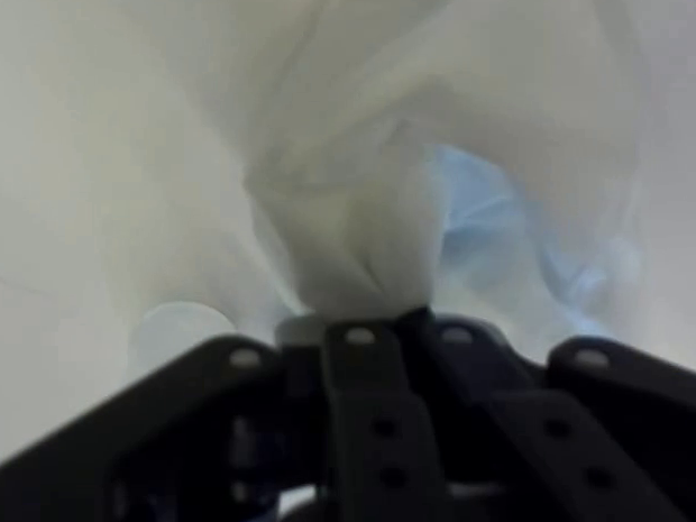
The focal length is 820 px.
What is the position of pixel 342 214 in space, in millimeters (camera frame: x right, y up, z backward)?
(-1, 8, -150)

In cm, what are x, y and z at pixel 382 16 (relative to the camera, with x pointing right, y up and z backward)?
(0.6, 4.5, -15.3)

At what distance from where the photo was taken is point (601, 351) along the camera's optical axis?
5.16 inches

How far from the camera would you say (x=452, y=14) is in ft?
0.508

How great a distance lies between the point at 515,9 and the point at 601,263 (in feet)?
0.184

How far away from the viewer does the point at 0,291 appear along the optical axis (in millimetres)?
175

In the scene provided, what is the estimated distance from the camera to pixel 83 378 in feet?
0.613

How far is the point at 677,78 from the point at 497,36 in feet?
0.115

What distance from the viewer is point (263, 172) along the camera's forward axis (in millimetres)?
158

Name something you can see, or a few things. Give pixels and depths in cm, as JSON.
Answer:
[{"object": "crumpled paper towel", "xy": [450, 108], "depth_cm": 15.8}]

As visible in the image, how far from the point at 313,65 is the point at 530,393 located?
0.075 metres

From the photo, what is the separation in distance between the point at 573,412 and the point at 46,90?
0.364 ft

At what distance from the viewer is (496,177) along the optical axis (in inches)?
6.49

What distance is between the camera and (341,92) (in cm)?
15.3

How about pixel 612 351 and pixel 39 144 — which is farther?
pixel 39 144

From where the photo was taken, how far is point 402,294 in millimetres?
148

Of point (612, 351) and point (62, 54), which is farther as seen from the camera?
point (62, 54)
